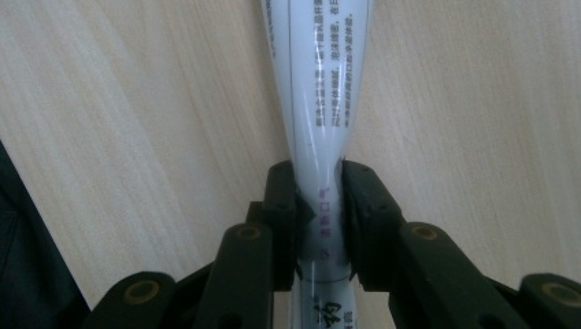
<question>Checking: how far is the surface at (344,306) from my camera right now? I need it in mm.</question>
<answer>The camera is 86 millimetres from the surface at (344,306).</answer>
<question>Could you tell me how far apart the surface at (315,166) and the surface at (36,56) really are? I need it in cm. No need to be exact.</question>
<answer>Just about 11 centimetres.</answer>
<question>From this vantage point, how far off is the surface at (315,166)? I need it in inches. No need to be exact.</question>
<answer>It's 3 inches away.</answer>
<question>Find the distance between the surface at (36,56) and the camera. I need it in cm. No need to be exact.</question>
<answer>Somewhere near 10 centimetres.</answer>
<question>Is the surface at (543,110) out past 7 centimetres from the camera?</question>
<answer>yes</answer>
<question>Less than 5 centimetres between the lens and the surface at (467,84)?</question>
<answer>no</answer>
